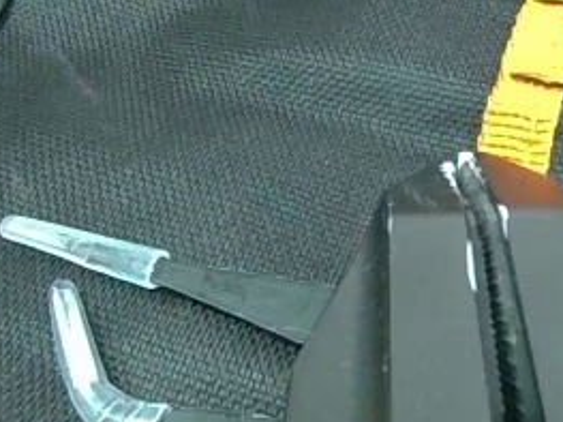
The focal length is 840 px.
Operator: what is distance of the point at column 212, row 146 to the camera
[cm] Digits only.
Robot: 11.6
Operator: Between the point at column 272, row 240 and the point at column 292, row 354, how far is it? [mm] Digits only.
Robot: 15
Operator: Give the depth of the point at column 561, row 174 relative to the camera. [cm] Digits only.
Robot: 10.5
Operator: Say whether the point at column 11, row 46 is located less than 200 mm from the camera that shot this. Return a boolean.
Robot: true
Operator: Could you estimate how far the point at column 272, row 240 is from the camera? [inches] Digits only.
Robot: 4.2
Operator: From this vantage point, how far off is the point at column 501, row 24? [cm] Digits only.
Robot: 12.2
